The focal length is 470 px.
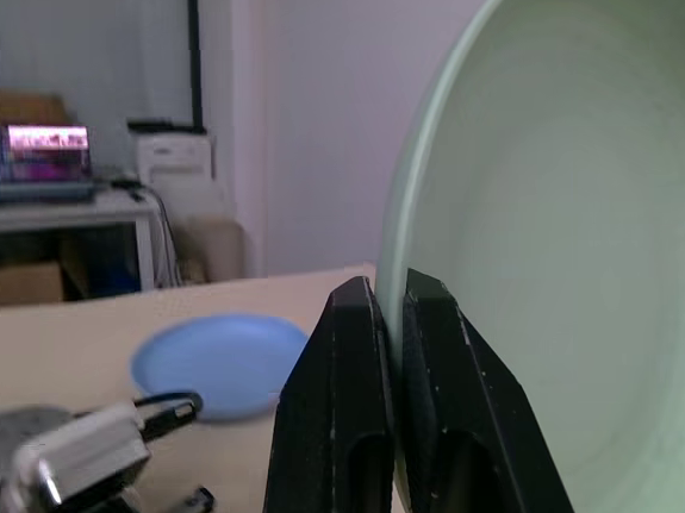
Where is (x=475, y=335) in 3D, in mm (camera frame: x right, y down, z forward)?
(20, 12, 71)

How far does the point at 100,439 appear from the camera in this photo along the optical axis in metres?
0.181

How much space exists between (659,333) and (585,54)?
0.098 metres

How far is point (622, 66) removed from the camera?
5.53 inches

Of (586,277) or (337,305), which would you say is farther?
(586,277)

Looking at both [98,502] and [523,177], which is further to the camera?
[98,502]

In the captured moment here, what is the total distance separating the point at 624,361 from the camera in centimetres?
15.3

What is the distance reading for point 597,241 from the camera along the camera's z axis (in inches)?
5.64

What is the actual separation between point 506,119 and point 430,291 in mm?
64

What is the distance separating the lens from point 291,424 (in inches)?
2.44

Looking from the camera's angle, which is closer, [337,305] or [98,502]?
[337,305]

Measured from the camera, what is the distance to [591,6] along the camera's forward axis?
0.126 metres

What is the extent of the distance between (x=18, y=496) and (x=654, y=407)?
0.766 ft

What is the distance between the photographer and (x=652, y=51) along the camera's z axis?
0.467 feet

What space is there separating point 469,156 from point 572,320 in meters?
0.062

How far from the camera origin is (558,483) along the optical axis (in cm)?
5.7

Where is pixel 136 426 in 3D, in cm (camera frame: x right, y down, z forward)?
(-8.5, 7.1, 19.2)

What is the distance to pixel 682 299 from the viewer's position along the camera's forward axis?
0.541 feet

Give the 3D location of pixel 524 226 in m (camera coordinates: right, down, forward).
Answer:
(0.049, -0.008, 0.125)

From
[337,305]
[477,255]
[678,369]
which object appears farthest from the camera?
[678,369]

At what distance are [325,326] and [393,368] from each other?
0.042 ft

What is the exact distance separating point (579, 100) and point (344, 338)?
0.364ft

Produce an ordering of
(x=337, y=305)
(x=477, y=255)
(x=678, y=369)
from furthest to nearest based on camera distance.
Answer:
(x=678, y=369) → (x=477, y=255) → (x=337, y=305)
